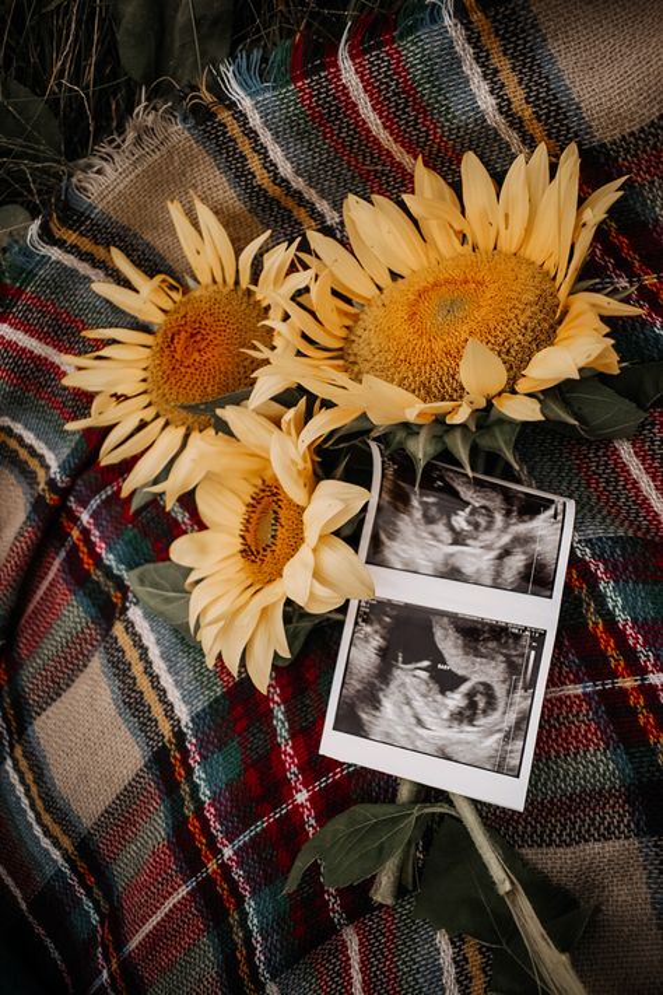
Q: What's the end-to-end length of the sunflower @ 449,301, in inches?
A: ~8 in.
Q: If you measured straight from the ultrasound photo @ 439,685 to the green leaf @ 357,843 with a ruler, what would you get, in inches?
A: ~4 in.
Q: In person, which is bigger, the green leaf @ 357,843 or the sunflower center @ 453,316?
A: The sunflower center.
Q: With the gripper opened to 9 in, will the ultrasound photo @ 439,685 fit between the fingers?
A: Yes.
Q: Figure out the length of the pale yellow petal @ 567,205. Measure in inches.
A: ~3 in.
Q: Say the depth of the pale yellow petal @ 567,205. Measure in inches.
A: ~29 in.
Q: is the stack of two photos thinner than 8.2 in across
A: Yes.
